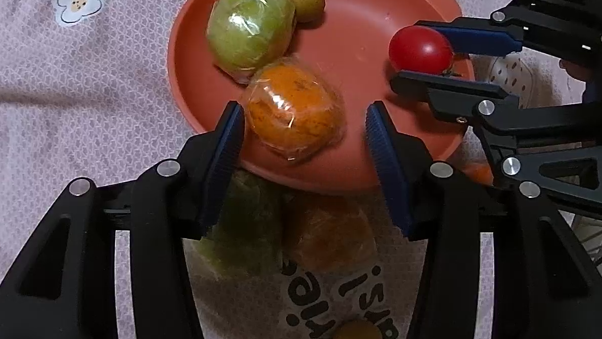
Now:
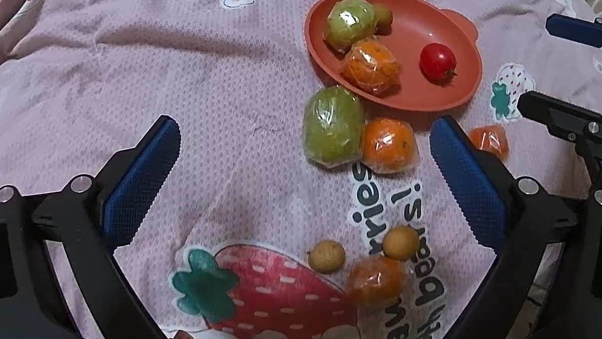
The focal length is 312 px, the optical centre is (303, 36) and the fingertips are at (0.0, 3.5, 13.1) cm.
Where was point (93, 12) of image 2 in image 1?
out of view
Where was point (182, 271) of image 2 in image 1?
out of view
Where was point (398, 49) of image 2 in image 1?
[336, 53]
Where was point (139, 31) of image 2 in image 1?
out of view
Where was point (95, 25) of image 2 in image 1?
out of view
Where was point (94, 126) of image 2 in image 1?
out of view
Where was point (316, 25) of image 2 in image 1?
[192, 37]
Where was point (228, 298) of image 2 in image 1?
out of view
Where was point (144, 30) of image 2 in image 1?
out of view
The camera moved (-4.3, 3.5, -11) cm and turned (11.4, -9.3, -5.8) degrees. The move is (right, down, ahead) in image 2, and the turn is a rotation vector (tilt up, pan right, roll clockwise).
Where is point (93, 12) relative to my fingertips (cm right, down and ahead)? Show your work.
Match in image 1: out of view, so can't triangulate
Depth by eye: about 23.0 cm
Right of the camera: about -18.6 cm
Down from the camera: about -2.1 cm
Offset = (right, down, depth) - fingertips = (-18.6, -2.1, 23.0) - (0.0, 3.5, 13.1) = (-18.6, -5.6, 9.9) cm
If I closed now, would that point be between the fingertips? no
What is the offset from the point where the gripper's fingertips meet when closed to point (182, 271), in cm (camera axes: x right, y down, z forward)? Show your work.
Match in image 1: out of view, so can't triangulate
Depth by eye: about 14.1 cm
Right of the camera: about -7.5 cm
Down from the camera: about 14.6 cm
Offset = (right, down, depth) - fingertips = (-7.5, 14.6, 14.1) - (0.0, 3.5, 13.1) = (-7.5, 11.1, 1.0) cm
If I closed now, would that point be between the fingertips? no
